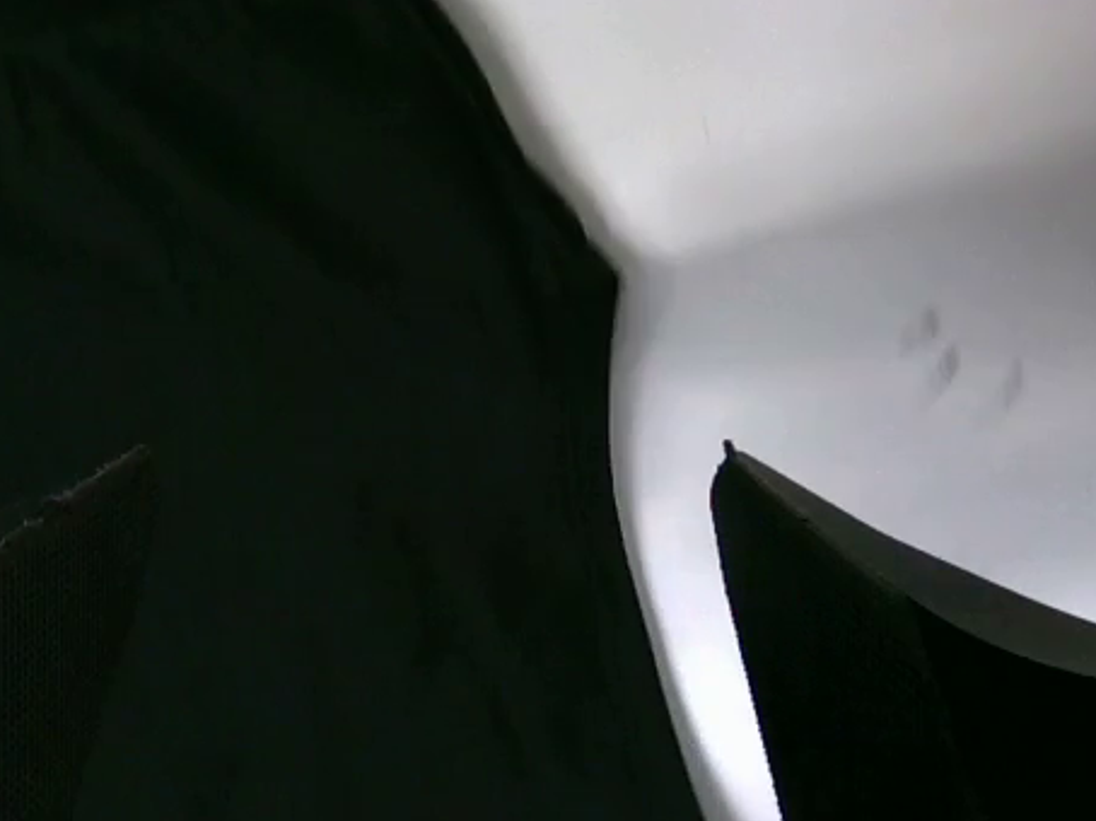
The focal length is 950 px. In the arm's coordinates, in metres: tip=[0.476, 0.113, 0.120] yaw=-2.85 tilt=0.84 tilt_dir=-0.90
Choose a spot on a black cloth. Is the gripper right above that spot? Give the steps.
Black cloth: pixel (177, 187)
Where the gripper would land: (601, 384)
Error right in the picture ≈ -0.128 m
Error up in the picture ≈ 0.052 m
Picture right, in the arm's axes = (cos(yaw), sin(yaw)) = (cos(-2.85), sin(-2.85)) = (-0.958, -0.287)
Picture up, in the arm's axes = (-sin(yaw), cos(yaw)) = (0.287, -0.958)
Move = error right * picture right + error up * picture up = -0.128 * (-0.958, -0.287) + 0.052 * (0.287, -0.958) = (0.138, -0.013) m
Target = tip + move = (0.476, 0.113) + (0.138, -0.013) = (0.614, 0.100) m
Length of the move = sqrt(0.138^2 + (-0.013)^2) = 0.139 m
Lined up (within 0.02 m)? 0.139 >= 0.02, so no
